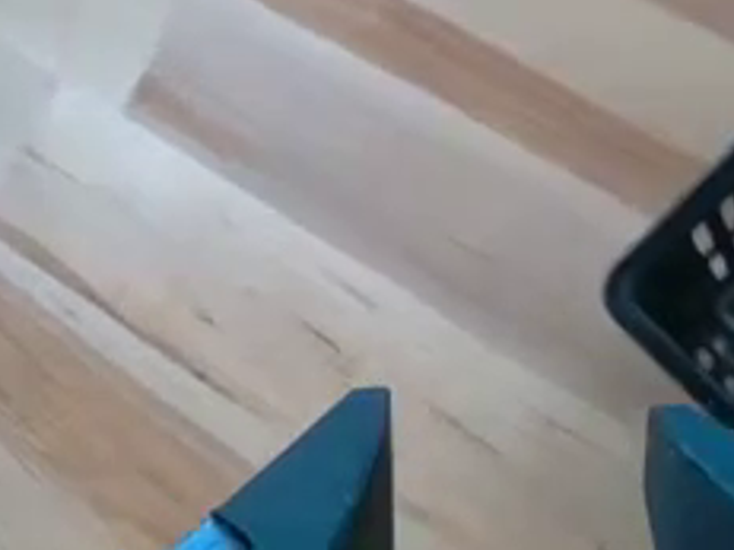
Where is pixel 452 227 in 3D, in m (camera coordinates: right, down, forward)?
(0.021, -0.012, 0.248)

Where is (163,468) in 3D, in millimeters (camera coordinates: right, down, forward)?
(-51, 49, 267)

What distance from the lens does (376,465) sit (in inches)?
3.44

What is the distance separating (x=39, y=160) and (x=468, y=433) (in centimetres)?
13.9

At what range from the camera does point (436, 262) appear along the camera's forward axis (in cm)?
24.9

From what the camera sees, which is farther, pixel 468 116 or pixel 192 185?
pixel 192 185

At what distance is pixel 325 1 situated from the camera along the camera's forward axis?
0.264 metres

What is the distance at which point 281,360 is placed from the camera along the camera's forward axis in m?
0.260

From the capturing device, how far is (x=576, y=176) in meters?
0.240

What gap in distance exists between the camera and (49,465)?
0.278 m

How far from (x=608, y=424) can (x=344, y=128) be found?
9.7 cm

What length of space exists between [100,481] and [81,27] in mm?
122

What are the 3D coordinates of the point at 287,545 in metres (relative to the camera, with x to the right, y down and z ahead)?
(-0.005, 0.019, 0.072)

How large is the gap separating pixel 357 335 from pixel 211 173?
0.191 feet

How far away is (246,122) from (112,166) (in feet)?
0.130

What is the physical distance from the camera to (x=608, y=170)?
0.238 metres

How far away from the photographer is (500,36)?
249mm

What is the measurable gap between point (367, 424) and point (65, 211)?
0.206 m

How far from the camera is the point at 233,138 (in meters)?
0.269
